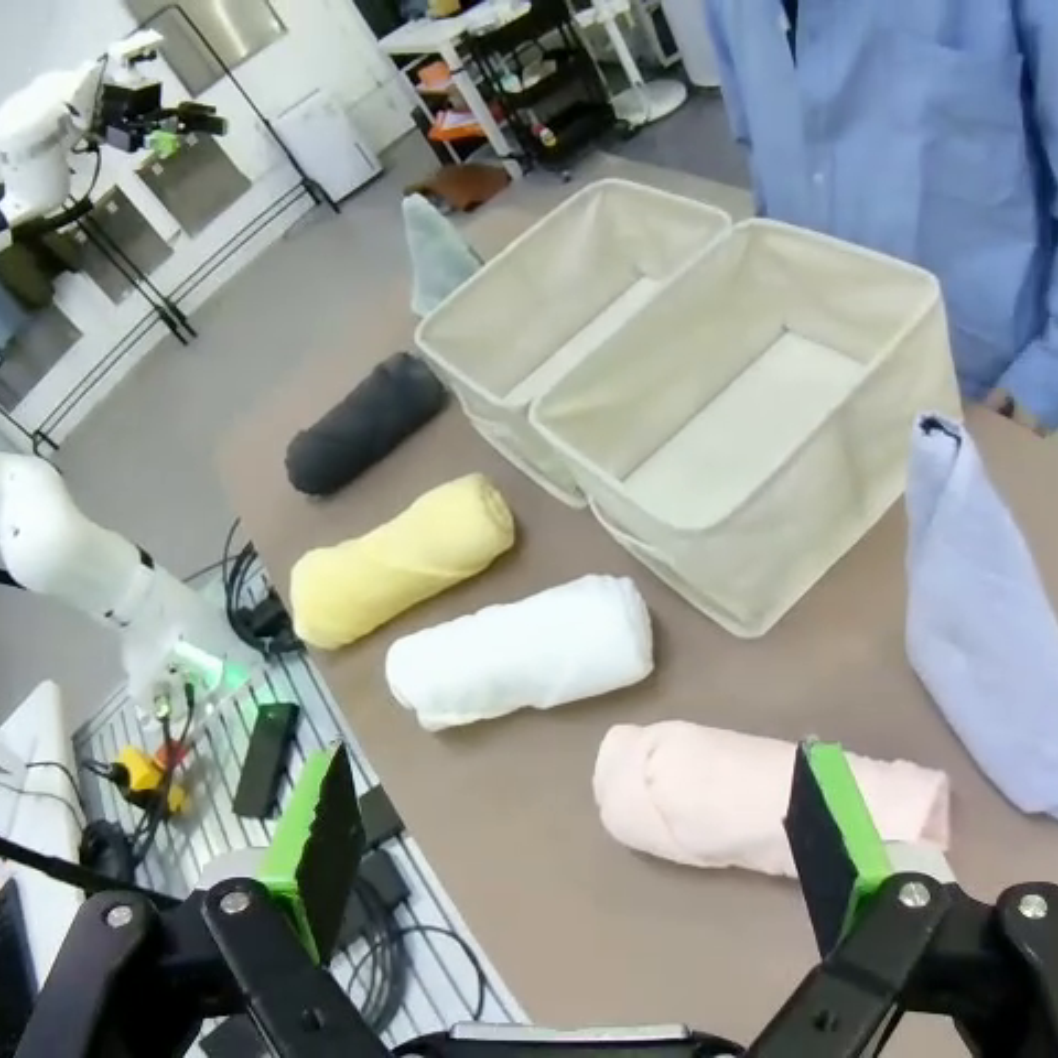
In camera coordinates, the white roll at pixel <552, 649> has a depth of 58 cm.
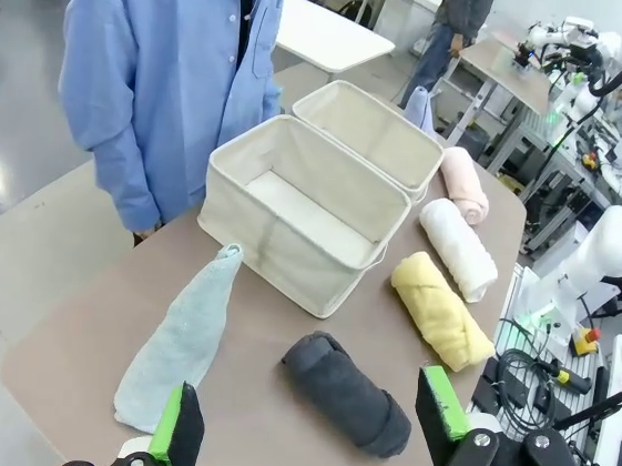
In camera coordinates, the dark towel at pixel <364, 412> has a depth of 49 cm.
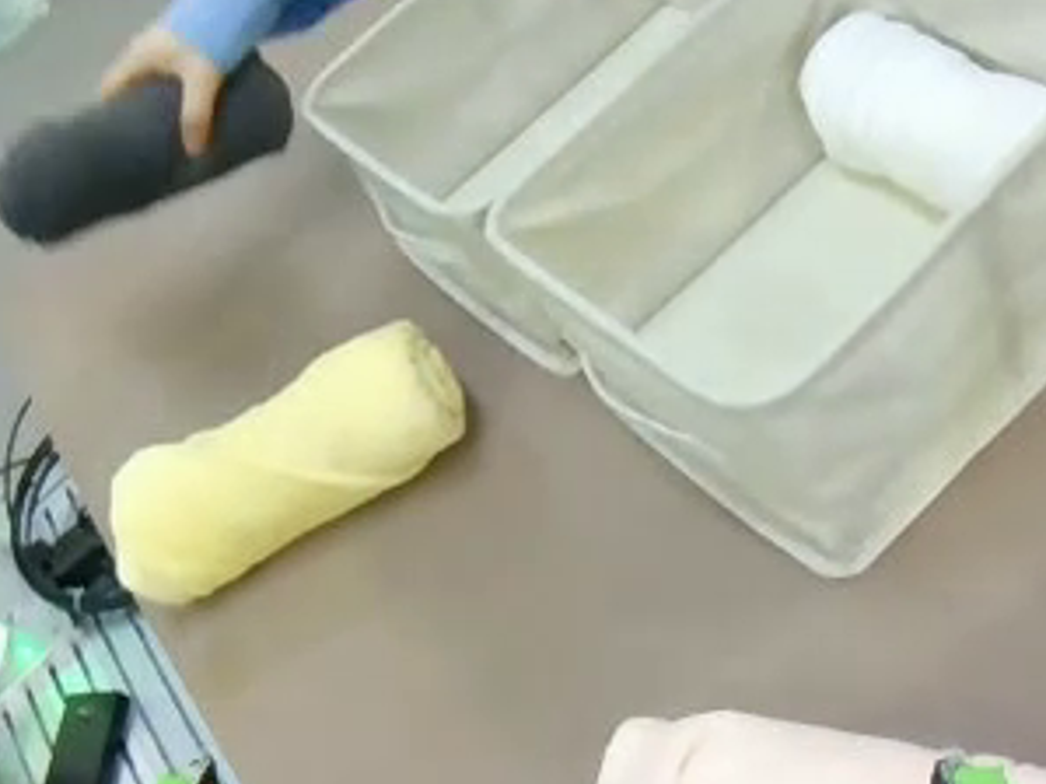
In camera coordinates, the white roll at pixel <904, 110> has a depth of 63 cm.
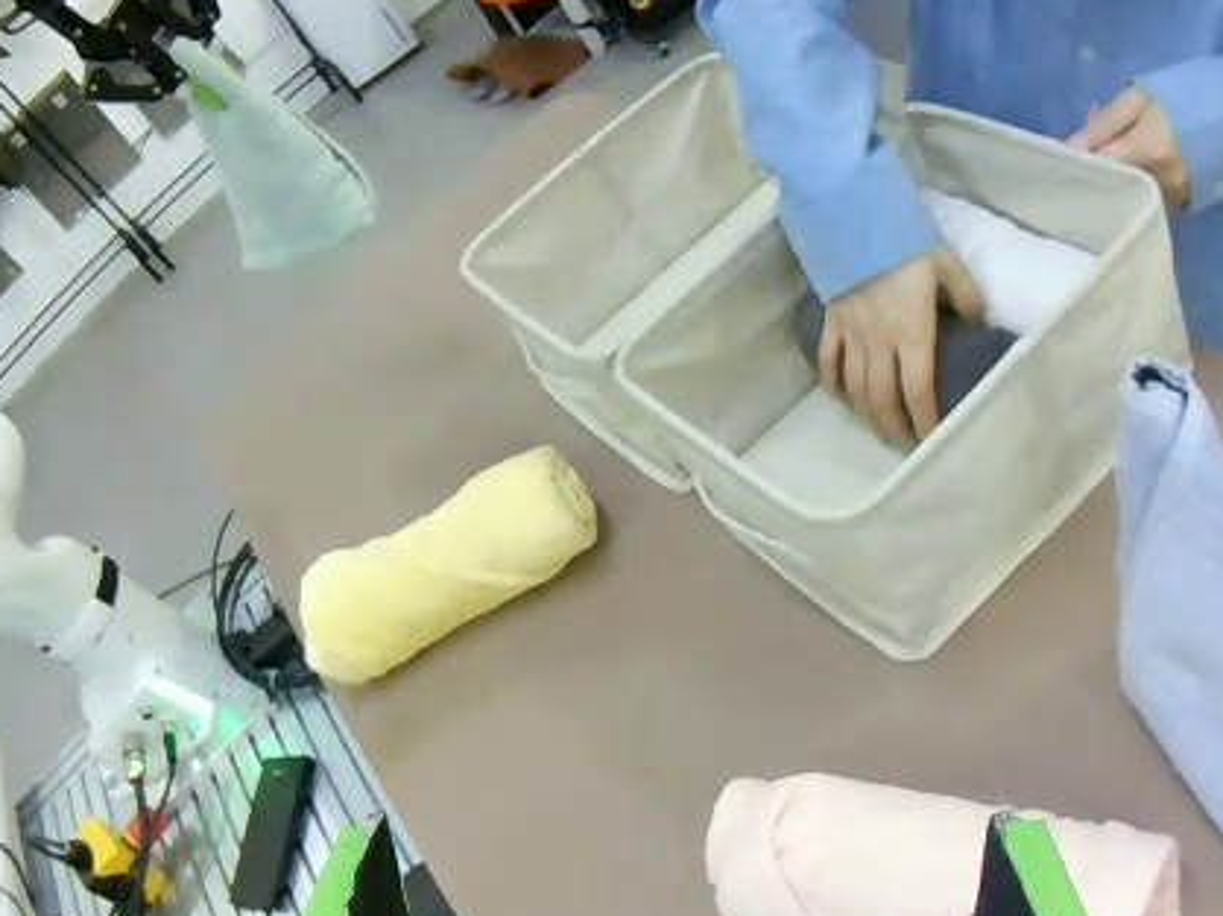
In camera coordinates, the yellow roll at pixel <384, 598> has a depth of 72 cm.
